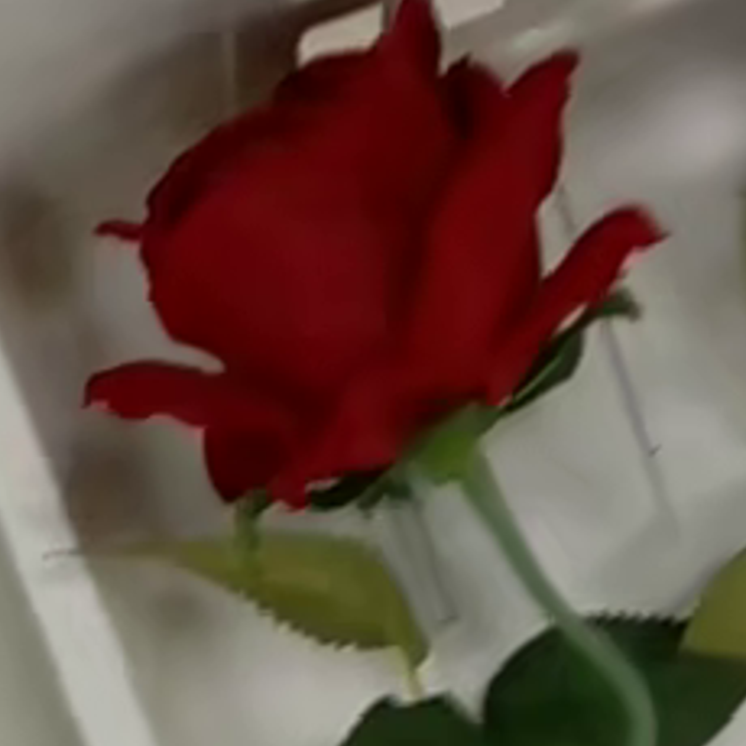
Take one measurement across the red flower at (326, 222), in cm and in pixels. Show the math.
Physical size ≈ 5.4 cm
Edges: (248, 111), (457, 407)
Size in pixels = √((457 - 248)² + (407 - 111)²) = 362 px
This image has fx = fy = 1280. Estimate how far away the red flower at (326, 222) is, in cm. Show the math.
Distance from the camera = focal length · physical size / size in pixels = 1280 · 5.4 / 362 = 19.1 cm
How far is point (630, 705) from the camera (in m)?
0.237
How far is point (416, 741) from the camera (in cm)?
22.2
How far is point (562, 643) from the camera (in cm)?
24.9
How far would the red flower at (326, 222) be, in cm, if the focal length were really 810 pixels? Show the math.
Distance from the camera = focal length · physical size / size in pixels = 810 · 5.4 / 362 = 12.1 cm
